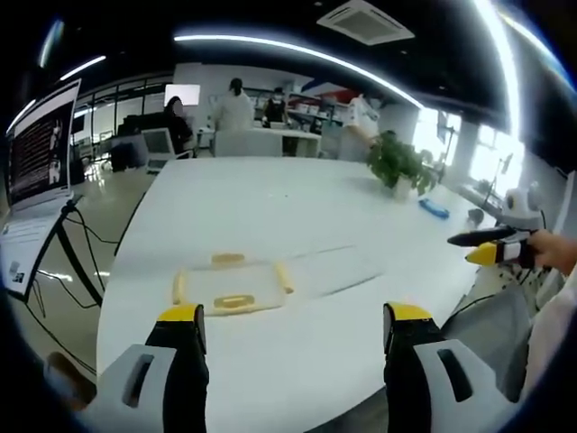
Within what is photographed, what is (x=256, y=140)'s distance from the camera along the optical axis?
1137mm

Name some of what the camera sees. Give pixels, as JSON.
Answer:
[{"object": "clear container", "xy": [233, 289]}, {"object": "clear lid", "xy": [335, 270]}]

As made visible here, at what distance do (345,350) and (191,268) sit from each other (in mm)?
302

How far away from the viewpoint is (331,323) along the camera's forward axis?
264 millimetres

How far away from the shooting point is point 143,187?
234.7 cm

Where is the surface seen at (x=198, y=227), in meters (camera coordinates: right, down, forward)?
(-0.235, 0.026, 0.428)

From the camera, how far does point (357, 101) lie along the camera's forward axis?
4.877ft

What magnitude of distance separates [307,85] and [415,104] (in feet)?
10.531

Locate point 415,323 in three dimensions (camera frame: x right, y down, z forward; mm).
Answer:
(61, 53, 71)

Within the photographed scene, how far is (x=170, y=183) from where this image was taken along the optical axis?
641mm

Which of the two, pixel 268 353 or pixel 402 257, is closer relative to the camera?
pixel 268 353

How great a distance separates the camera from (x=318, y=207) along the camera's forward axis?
614 millimetres

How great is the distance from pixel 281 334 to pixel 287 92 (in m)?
5.621

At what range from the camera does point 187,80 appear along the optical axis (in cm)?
325.2

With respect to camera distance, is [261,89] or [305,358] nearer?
[305,358]

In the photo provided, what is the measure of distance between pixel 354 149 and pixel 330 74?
432.4 cm

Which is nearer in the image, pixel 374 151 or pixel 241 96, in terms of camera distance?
pixel 374 151

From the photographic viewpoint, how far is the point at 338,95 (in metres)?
4.984
